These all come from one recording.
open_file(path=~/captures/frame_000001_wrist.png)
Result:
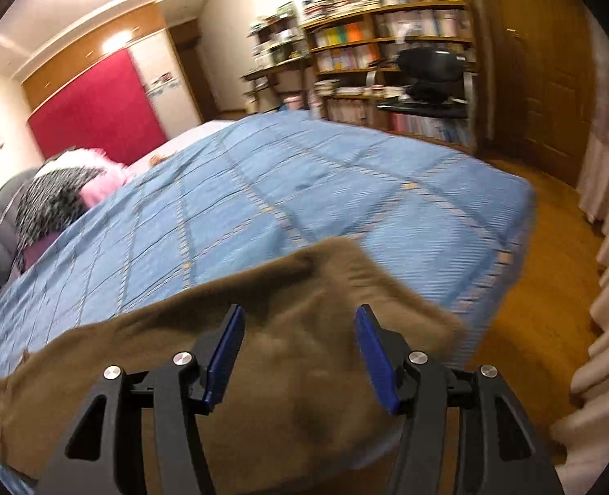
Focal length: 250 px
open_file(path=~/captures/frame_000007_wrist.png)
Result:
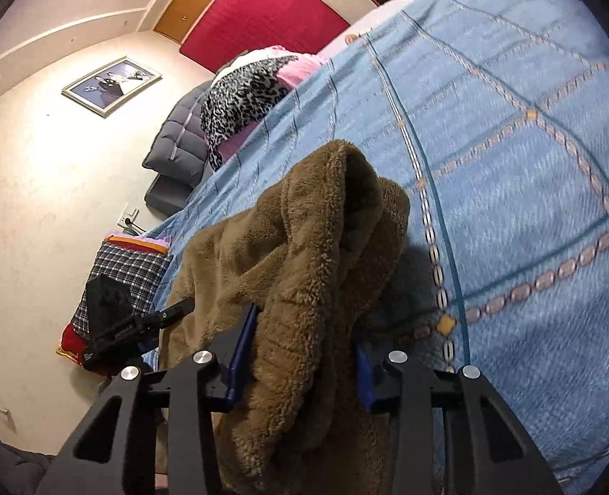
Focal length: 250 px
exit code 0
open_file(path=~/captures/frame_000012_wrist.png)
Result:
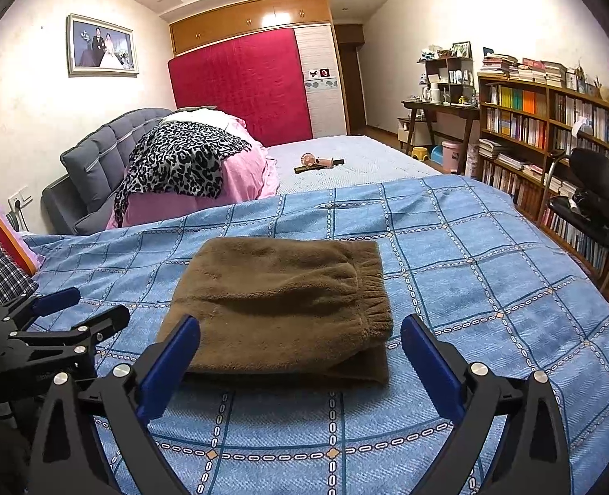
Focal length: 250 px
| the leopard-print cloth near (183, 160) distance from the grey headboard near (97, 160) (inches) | 29.2 |
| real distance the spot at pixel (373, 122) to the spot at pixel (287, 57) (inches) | 115.4 |
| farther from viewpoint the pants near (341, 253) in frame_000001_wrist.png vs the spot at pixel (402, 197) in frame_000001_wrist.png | spot at pixel (402, 197) in frame_000001_wrist.png |
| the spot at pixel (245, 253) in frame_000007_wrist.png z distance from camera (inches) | 6.1 |
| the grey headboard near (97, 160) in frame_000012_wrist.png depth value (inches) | 41.4 |
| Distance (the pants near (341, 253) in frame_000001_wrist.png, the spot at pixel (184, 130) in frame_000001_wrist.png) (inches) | 154.6 |
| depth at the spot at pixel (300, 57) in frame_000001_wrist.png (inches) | 80.7 |
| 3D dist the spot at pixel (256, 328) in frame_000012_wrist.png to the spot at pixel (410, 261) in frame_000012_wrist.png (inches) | 11.5 |
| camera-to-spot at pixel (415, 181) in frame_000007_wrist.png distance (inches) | 8.7 |
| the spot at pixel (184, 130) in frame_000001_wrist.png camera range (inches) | 125.2 |
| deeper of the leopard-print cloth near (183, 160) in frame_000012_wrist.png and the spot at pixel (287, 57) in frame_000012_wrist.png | spot at pixel (287, 57) in frame_000012_wrist.png |
